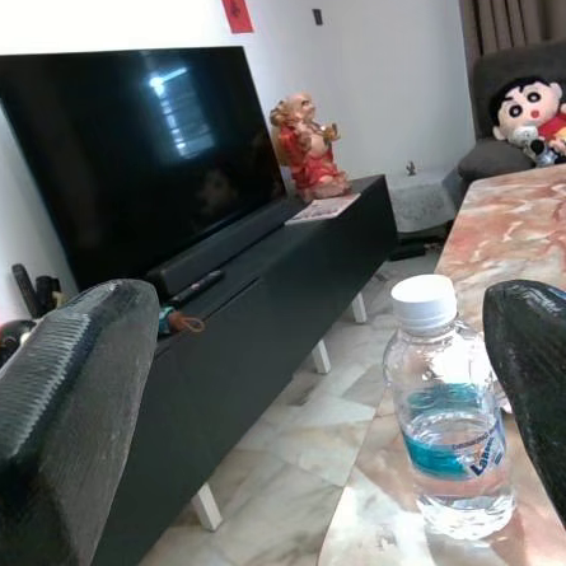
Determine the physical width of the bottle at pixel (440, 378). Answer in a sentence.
The width across the bottle at pixel (440, 378) works out to 4.9 cm.

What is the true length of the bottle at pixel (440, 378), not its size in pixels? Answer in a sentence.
A ruler laid along the bottle at pixel (440, 378) would read about 13.5 cm.

